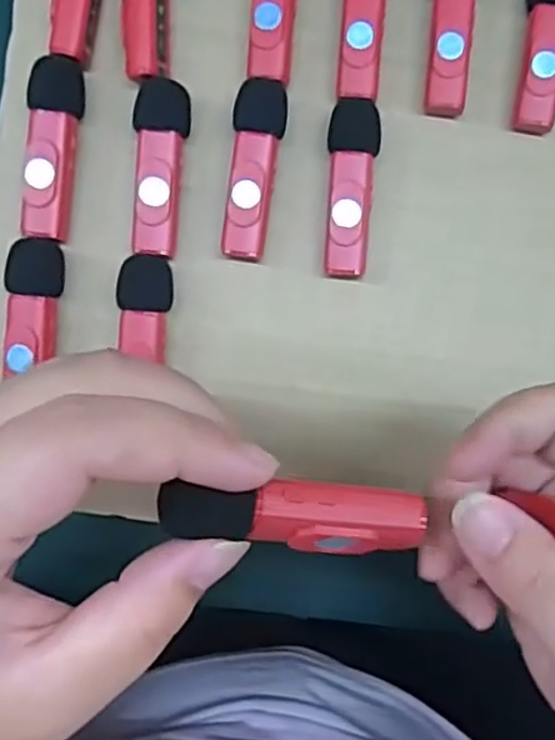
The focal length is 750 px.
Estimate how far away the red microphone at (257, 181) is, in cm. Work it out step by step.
Edges: (264, 78), (247, 261)
Real size across the line of sight: about 6.8 cm
Size in the image = sqrt((264 - 247)^2 + (261 - 78)^2) = 184 px
Distance from the camera = focal length * real size / size in the image = 750 * 6.8 / 184 = 27.7 cm
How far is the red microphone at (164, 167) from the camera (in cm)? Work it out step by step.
Edges: (162, 77), (160, 256)
Real size across the line of sight: about 6.6 cm
Size in the image = sqrt((162 - 160)^2 + (256 - 77)^2) = 179 px
Distance from the camera = focal length * real size / size in the image = 750 * 6.6 / 179 = 27.7 cm
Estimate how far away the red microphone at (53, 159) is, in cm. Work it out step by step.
Edges: (58, 54), (48, 239)
Real size across the line of sight: about 6.7 cm
Size in the image = sqrt((58 - 48)^2 + (239 - 54)^2) = 185 px
Distance from the camera = focal length * real size / size in the image = 750 * 6.7 / 185 = 27.2 cm
